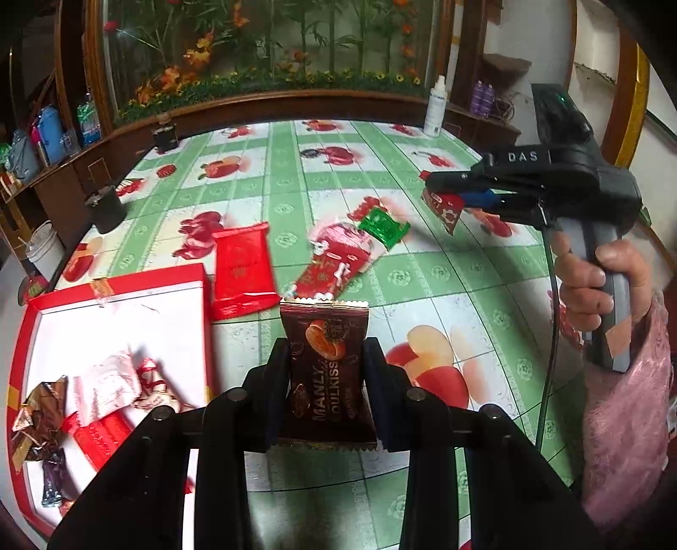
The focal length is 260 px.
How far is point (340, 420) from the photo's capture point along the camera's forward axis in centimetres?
10.0

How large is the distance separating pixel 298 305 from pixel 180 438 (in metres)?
0.083

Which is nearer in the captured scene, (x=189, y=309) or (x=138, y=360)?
(x=138, y=360)

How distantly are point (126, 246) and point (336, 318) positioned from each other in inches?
12.16

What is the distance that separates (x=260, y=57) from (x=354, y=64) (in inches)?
18.89

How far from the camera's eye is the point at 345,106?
42.87 inches

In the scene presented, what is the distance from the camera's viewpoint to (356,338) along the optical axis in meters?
0.122

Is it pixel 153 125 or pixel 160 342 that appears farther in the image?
pixel 153 125

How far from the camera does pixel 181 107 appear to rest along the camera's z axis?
0.927 m

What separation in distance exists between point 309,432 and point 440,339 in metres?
0.151

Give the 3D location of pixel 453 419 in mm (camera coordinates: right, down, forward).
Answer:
(42, 46, 69)

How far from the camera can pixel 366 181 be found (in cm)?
37.1

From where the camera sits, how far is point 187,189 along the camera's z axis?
354 mm

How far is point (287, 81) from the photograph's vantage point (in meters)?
1.005

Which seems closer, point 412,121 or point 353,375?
point 353,375

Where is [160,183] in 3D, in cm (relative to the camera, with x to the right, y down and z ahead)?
(-29.2, -16.6, 37.3)

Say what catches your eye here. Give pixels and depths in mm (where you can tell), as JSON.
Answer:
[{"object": "pink packet", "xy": [340, 232], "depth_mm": 246}, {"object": "red box", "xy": [203, 322], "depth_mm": 174}, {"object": "red flowered packet", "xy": [330, 271], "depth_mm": 214}, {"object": "green packet", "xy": [383, 224], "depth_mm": 275}, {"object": "bright red packet", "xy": [241, 267], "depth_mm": 230}, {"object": "white cup", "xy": [45, 250]}]

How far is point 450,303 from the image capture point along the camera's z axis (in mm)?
228
